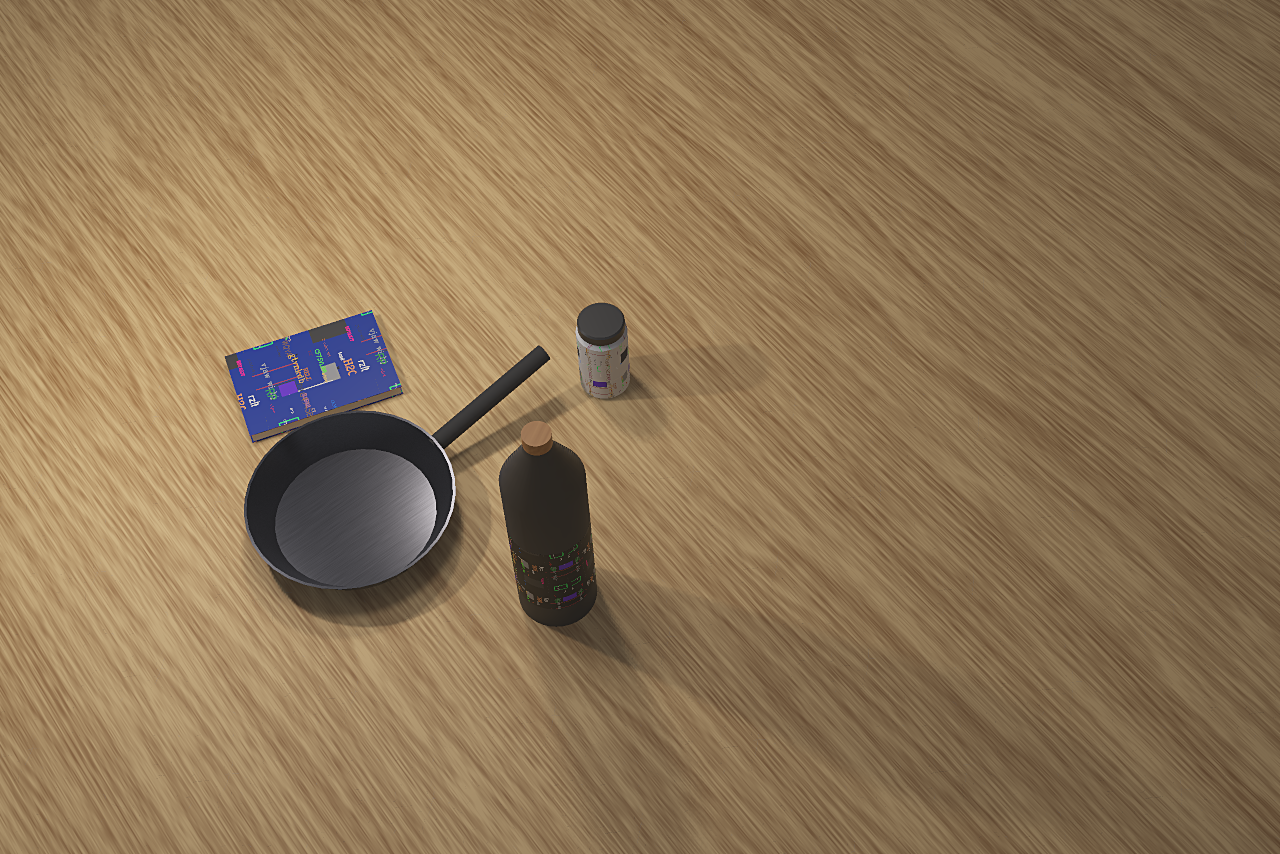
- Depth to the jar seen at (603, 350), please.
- ~1.97 meters
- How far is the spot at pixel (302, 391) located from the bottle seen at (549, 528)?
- ~0.49 meters
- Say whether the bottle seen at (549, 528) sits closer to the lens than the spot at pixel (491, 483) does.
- yes
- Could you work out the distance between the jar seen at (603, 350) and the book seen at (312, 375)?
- ~0.37 meters
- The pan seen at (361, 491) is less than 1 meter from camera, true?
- no
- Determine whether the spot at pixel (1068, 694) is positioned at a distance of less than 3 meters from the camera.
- yes
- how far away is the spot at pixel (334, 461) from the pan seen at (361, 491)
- ~0.06 meters
